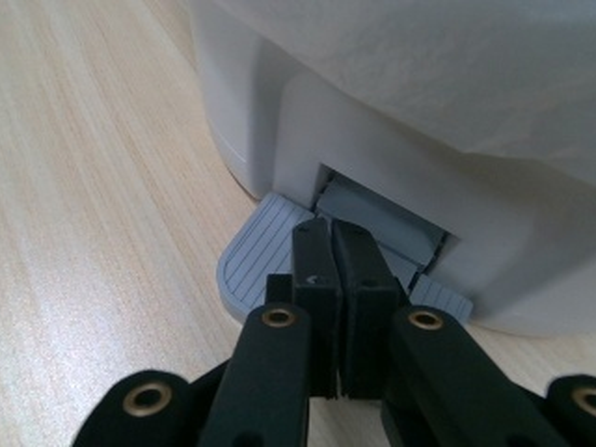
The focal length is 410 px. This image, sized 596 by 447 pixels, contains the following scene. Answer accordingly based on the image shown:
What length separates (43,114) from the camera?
14.5cm

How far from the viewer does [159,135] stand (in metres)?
0.15

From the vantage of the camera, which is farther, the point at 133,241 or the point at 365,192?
the point at 133,241

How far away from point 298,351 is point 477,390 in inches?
0.97

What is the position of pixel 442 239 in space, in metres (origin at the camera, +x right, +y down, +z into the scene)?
(0.038, 0.004, 0.108)

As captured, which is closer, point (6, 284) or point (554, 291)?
point (554, 291)

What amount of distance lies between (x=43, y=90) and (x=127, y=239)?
0.08m

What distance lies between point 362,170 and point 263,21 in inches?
1.90

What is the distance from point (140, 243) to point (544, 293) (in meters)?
0.11

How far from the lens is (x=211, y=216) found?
0.433 feet

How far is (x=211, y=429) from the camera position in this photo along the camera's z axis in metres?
0.05

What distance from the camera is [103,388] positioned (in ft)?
0.33

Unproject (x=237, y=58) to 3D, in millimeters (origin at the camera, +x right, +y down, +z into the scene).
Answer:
(-13, -35, 85)

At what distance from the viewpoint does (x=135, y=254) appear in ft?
0.40

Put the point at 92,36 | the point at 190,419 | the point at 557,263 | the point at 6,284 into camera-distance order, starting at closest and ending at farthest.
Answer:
the point at 190,419
the point at 557,263
the point at 6,284
the point at 92,36

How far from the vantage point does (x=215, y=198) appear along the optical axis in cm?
13.6

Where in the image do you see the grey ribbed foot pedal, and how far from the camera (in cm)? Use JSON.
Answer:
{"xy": [256, 267], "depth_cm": 9.2}

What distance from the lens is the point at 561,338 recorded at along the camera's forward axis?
0.13 metres
